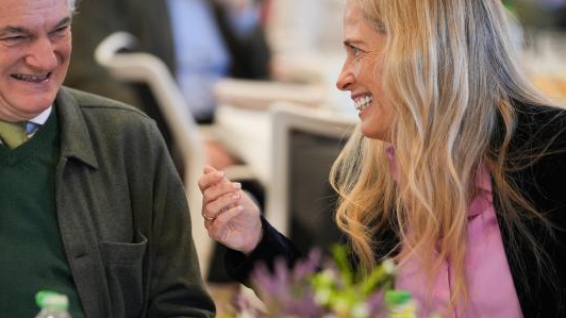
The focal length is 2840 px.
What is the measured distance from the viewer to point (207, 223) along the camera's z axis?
5062mm

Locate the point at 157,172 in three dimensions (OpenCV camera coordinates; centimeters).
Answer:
(-24, 3, 544)

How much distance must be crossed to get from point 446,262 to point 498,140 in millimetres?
240

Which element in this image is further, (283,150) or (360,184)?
(283,150)

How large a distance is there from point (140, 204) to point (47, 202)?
7.9 inches

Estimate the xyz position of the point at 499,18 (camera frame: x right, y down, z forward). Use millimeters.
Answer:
(390, -253, 5134)

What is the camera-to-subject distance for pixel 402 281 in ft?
16.6

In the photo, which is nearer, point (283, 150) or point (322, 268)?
point (322, 268)

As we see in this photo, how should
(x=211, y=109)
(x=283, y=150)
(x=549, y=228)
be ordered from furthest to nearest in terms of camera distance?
(x=211, y=109)
(x=283, y=150)
(x=549, y=228)

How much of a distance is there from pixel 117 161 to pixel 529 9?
37.8 ft

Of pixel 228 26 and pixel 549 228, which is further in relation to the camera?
pixel 228 26

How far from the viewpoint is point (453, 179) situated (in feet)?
16.3

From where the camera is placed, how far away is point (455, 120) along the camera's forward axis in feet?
16.4

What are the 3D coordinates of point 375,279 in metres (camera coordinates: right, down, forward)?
(0.11, 0.15, 3.54)

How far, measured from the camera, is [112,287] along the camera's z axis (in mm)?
5234

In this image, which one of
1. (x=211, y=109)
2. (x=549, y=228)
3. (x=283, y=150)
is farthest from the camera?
(x=211, y=109)

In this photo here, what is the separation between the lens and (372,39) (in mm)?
5140

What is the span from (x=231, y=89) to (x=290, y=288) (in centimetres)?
707

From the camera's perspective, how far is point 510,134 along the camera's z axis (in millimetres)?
5034

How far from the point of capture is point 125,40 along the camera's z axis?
10448mm

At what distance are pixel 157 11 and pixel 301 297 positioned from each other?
25.0ft

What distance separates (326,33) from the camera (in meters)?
13.4

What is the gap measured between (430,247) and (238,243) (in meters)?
0.35
